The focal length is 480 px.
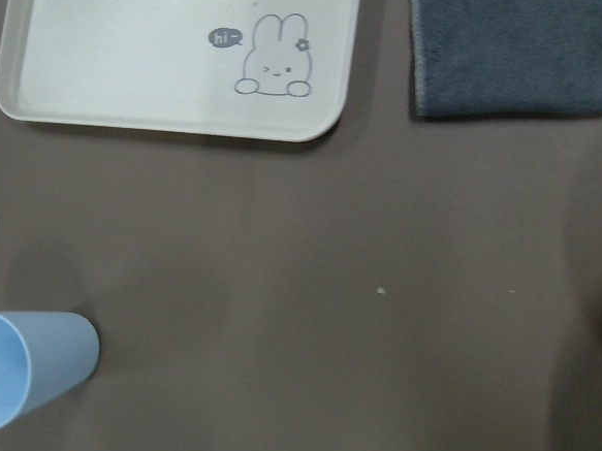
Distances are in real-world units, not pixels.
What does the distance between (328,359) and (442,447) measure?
0.092 meters

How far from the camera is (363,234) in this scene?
33.7 centimetres

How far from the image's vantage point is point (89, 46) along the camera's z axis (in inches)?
15.76

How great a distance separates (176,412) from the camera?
14.28 inches

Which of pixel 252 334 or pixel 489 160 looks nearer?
pixel 489 160

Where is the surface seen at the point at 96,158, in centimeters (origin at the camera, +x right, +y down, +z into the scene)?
(-16.9, -5.5, 39.3)

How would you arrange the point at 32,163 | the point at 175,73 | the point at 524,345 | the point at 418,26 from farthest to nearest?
the point at 32,163 > the point at 175,73 > the point at 418,26 > the point at 524,345

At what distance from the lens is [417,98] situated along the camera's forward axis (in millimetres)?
319

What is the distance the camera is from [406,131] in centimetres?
33.4

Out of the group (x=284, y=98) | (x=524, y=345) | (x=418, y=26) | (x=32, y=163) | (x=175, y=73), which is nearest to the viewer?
(x=524, y=345)

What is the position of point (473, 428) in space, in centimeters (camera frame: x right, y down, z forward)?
(11.2, 13.2, 31.2)

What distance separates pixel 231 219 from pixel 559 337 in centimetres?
23.6

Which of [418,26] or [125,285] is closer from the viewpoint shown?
[418,26]

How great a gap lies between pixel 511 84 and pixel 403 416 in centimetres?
23.1

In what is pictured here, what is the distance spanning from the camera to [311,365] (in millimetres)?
341

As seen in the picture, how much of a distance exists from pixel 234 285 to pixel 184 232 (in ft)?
0.190

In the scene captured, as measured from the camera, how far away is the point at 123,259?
38.1 centimetres

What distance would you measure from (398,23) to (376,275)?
18.0cm

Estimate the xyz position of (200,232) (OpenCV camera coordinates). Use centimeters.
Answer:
(-7.7, 0.6, 36.7)

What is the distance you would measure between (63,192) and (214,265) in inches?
5.88

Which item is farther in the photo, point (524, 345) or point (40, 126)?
point (40, 126)

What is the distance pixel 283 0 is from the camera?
36.0 cm

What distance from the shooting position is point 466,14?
1.048ft
